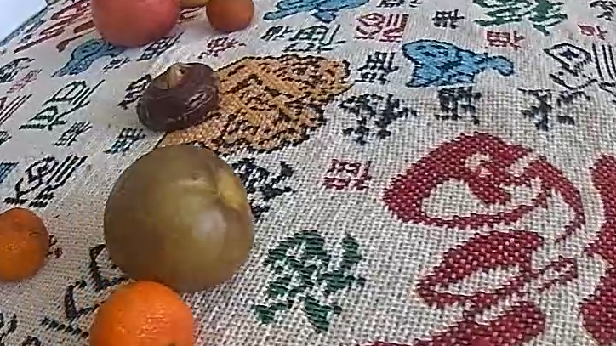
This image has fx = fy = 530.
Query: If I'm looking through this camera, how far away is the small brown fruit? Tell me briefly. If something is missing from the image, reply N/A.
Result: From the lens, the small brown fruit is about 0.31 m away.
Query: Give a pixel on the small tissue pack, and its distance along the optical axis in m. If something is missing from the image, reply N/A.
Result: N/A
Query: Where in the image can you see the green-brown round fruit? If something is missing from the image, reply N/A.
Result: (179, 217)
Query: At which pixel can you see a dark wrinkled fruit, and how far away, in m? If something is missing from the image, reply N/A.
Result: (179, 98), 0.24 m
